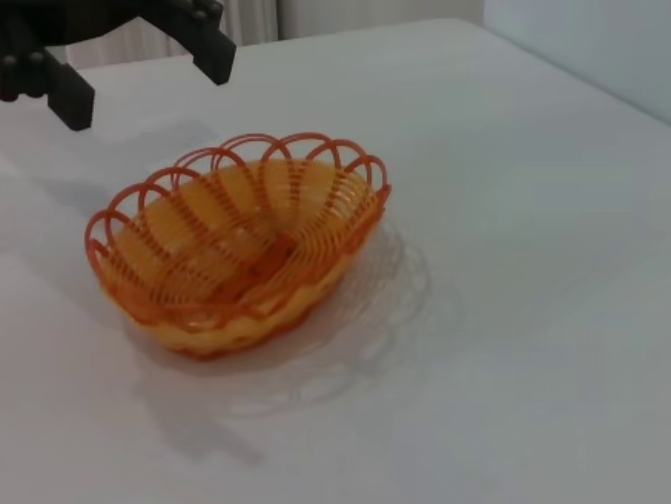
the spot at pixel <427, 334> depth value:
441 mm.
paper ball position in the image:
Not in view.
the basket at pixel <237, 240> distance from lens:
506 mm.
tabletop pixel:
<582, 346>
